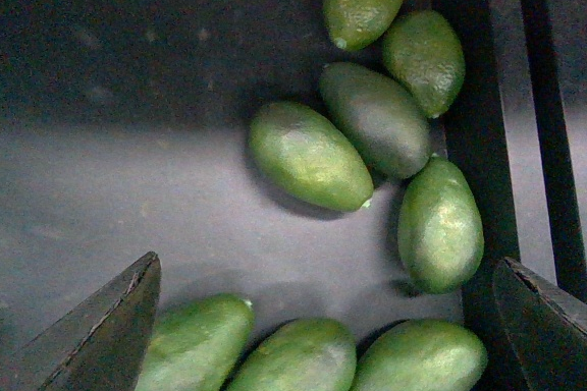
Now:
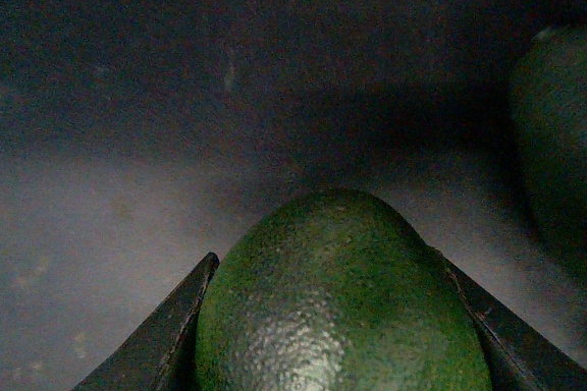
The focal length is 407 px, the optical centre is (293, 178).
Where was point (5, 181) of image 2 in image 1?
[99, 128]
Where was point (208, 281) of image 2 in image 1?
on the gripper
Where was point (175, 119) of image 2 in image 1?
[183, 97]
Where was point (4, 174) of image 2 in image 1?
[98, 125]
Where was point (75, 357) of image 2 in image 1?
[138, 212]
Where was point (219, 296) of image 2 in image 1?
on the gripper
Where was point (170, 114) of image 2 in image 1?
[181, 95]
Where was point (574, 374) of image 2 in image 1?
on the gripper
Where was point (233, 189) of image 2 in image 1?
[212, 128]
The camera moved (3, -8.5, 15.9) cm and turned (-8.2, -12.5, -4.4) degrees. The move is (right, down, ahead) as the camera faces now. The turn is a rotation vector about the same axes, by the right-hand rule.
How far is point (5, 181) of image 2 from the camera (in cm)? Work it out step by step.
Match in image 1: (99, 128)
Lens distortion: small
With the camera's turn undone = (99, 128) rotated by (8.2, 12.5, 4.4) degrees = (201, 62)
Disparity in x = 201 - 5 = 196 px
Pixels from centre = 201 - 293 = -92 px
Depth = (focal length * move right - pixels from centre * move ahead) / disparity = (407 * 3 - (-92) * 15.9) / 196 = (1221 - (-1462.8)) / 196 = 2683.8 / 196 = 13.7 cm
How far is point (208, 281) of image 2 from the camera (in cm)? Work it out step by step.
Match in image 1: it moves with the camera, so can't triangulate
Estimated depth ~ 8.5 cm
